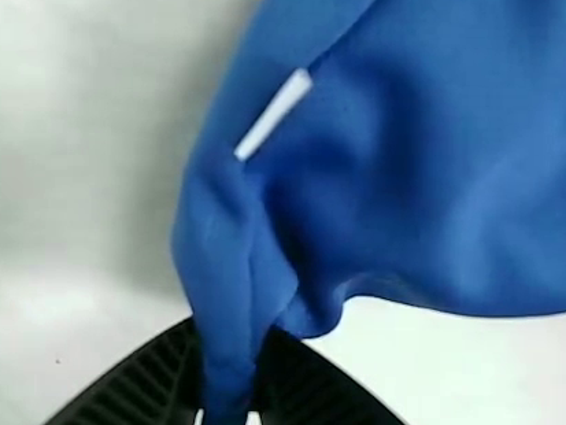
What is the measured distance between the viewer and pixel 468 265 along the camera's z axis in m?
0.136

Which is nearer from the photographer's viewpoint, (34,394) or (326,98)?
(326,98)

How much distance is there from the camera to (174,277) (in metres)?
0.143

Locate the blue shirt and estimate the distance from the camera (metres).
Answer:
(443, 147), 0.124 metres

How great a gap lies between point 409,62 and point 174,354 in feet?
0.229

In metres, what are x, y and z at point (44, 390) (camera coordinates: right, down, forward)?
(-0.061, 0.046, 0.156)

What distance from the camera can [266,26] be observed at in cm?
11.1

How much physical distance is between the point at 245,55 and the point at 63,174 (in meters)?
0.044

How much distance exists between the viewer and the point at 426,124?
0.122 meters

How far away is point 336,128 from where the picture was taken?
0.122 metres

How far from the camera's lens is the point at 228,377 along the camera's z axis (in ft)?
0.384

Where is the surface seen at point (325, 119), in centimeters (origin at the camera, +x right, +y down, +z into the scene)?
(0.8, -1.8, 12.1)

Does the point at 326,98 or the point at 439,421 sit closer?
the point at 326,98

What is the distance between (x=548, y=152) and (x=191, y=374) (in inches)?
3.38

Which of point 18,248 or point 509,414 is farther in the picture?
point 509,414

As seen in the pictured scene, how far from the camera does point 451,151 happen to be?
0.125 meters

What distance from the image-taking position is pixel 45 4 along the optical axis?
4.20 inches

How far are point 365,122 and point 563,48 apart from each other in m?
0.040
